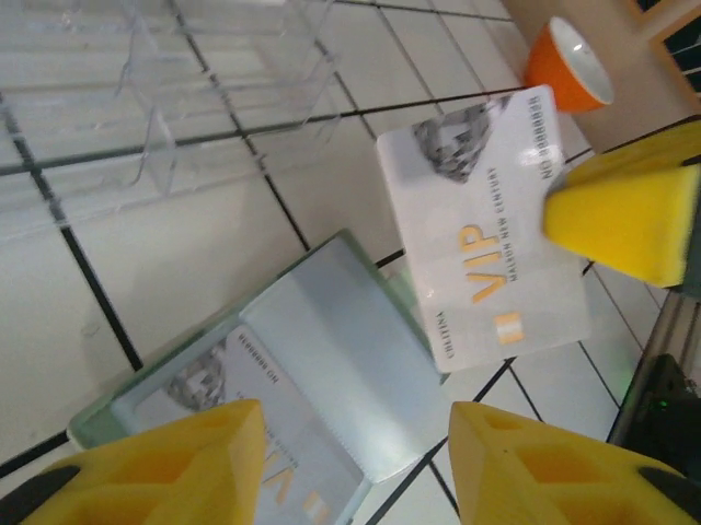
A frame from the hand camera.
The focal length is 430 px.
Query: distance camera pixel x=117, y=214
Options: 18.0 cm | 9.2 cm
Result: 18.0 cm
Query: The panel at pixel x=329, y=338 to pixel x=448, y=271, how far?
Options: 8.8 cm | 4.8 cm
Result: 8.8 cm
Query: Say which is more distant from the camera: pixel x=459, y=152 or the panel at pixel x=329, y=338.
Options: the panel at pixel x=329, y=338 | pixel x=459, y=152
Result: the panel at pixel x=329, y=338
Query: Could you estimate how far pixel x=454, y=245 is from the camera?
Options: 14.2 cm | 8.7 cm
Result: 14.2 cm
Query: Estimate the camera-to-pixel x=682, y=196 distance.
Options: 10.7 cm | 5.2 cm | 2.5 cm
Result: 10.7 cm
